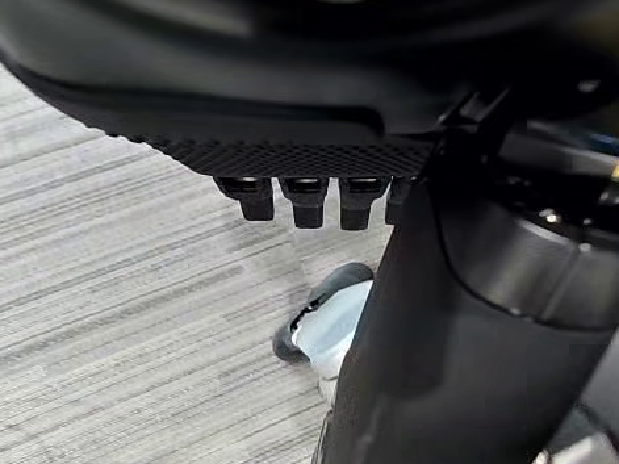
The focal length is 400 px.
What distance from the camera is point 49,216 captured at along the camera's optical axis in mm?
585

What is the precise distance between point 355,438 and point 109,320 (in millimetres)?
571

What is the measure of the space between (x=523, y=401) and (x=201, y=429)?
1.876 ft

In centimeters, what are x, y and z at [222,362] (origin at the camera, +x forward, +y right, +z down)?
(55.5, -12.1, 18.2)

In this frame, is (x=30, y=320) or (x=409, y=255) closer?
(x=409, y=255)

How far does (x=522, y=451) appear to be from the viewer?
6.0 centimetres

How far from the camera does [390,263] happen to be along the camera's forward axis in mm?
65

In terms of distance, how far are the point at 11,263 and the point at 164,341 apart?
0.235 metres

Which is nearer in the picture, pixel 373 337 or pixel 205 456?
pixel 373 337

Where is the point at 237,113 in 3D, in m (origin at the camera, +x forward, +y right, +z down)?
(0.059, -0.010, -0.017)

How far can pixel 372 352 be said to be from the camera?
6.6 centimetres

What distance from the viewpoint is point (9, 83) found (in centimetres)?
62.0

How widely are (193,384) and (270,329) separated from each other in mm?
126

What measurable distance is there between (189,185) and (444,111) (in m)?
0.569

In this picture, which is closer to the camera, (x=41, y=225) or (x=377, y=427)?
(x=377, y=427)

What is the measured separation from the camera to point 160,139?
73 millimetres

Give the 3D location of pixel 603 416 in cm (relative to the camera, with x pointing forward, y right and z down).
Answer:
(7.2, 5.7, 3.6)

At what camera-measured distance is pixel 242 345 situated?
1.835 feet

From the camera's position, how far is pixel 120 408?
54.2cm

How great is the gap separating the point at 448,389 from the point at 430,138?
3.8cm

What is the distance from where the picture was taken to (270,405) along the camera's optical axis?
1.800 ft
